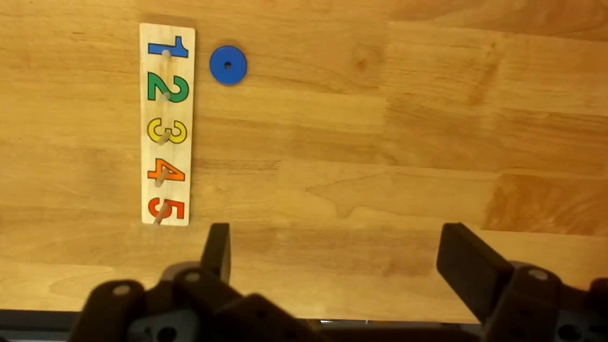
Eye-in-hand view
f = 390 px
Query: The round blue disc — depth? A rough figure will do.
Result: Around 0.41 metres
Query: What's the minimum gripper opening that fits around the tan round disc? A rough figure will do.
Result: Can't see any tan round disc
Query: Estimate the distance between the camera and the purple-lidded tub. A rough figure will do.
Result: Not in the image
